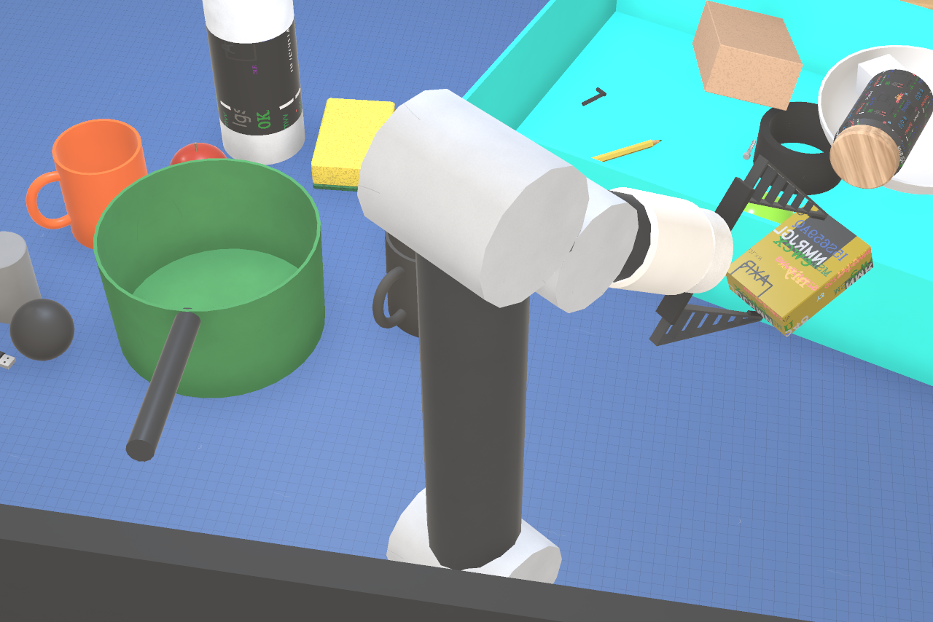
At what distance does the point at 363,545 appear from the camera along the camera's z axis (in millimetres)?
1197

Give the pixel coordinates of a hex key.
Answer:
(595, 97)

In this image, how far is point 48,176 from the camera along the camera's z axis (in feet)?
4.541

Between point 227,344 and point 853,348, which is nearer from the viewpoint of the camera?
point 227,344

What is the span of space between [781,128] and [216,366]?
659 millimetres

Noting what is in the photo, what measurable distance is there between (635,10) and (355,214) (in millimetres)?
466

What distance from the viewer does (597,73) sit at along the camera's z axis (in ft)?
5.382

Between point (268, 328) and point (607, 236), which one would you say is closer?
point (607, 236)

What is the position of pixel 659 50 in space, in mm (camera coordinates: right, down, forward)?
(222, -300, 1672)

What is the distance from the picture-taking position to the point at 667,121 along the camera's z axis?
1581mm

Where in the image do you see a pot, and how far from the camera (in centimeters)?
(208, 263), 142.1 centimeters

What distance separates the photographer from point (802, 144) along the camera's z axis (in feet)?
5.107

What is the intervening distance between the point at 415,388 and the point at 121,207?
31.6 centimetres

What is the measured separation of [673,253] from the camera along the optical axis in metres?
0.987

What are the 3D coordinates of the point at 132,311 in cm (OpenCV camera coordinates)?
(-28.7, 0.0, 124.7)

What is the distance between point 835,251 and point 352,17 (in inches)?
30.70

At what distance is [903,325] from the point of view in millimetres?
1294

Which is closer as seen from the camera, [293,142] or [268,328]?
[268,328]

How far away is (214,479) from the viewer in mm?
1242
